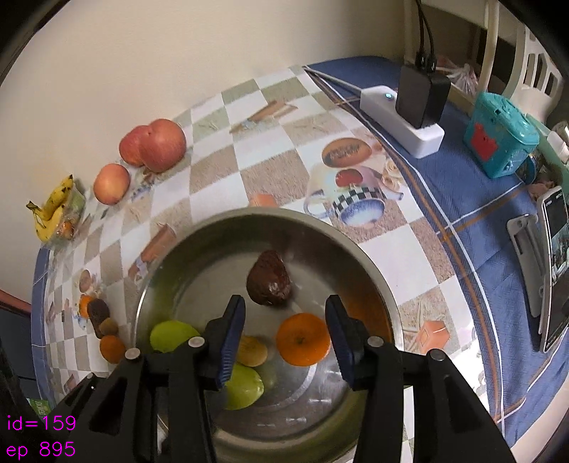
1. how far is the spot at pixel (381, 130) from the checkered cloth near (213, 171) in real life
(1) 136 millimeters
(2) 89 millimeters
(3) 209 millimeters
(3)
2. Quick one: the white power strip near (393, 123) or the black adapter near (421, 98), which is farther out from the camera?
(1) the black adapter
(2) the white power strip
(2)
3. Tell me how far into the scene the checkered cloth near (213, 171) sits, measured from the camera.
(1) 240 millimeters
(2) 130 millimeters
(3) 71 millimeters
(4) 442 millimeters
(1)
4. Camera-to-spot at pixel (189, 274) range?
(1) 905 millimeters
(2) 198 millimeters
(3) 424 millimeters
(2)
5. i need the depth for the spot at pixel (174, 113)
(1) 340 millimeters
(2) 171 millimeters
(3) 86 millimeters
(1)
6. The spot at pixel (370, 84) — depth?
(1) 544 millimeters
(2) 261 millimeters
(2)
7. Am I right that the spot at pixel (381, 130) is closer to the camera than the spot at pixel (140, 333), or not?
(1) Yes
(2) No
(2)
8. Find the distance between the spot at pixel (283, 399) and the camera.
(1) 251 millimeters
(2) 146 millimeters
(2)
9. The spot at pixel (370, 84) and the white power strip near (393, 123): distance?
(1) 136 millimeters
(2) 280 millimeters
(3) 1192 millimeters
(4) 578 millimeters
(1)
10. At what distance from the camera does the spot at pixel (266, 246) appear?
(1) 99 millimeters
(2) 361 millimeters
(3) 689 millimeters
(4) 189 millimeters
(4)
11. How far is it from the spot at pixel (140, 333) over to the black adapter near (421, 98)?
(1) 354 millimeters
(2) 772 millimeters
(1)
